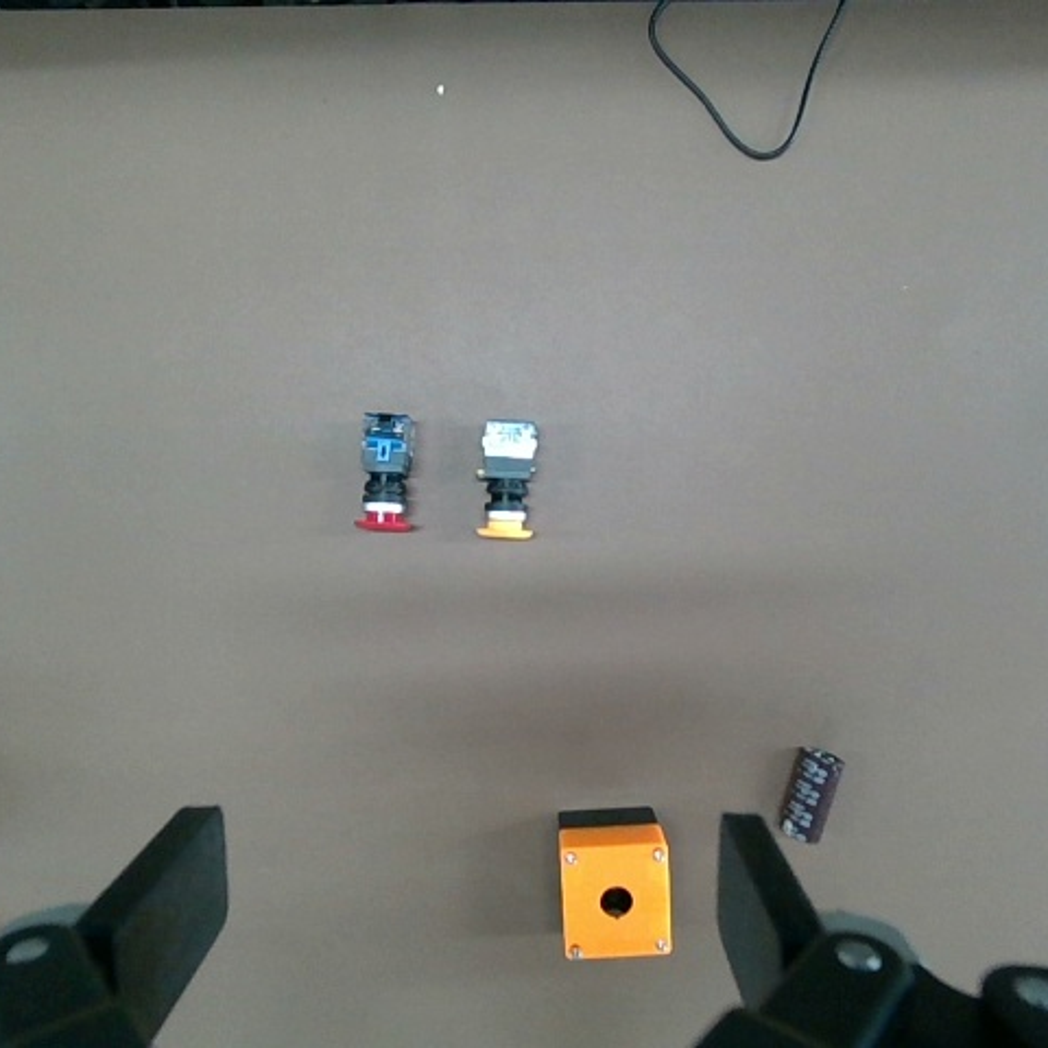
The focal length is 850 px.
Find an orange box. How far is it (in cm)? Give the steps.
Position in the image: (614, 856)
Endpoints: (612, 811), (619, 957)
Span in the image = sqrt((619 - 612)^2 + (957 - 811)^2) = 146 px
True span ≈ 9.5 cm
Distance = focal length * true span / span in the image = 850 * 9.5 / 146 = 55.3 cm
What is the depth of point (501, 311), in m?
0.592
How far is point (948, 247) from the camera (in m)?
0.591
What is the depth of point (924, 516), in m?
0.606
